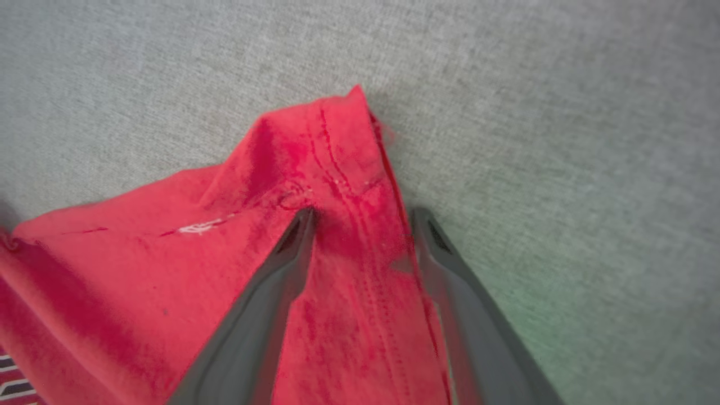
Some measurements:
Please tell me the depth of the surface at (378, 141) as seen from the camera. Report lengths in inches. Round it. Format: JSON
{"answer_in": 3}
Length of the straight line joining the surface at (106, 48) and the surface at (310, 69)? Report lengths in inches. Round it. Format: JSON
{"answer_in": 4}
Quick one: depth of the surface at (106, 48)? Report lengths in inches. Round it. Format: JSON
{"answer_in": 4}
What distance separates the surface at (310, 69) from the camera? Report lengths in inches. Round it. Format: JSON
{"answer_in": 4}
So how far away from us is the surface at (295, 388) in this picture? Report lengths in inches. Round it. Format: JSON
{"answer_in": 5}
The surface at (117, 384) is it farther from camera than the surface at (165, 108)? Format: JSON
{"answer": true}
